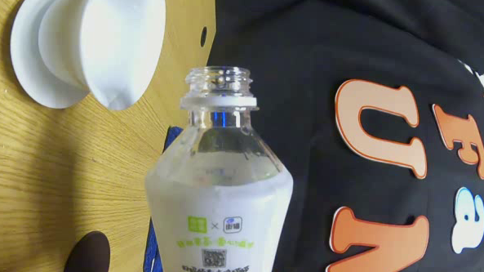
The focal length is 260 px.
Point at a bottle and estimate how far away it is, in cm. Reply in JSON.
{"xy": [219, 220], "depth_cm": 8.5}
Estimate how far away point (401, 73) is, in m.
0.670
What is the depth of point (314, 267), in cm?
52.6
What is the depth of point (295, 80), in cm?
65.8
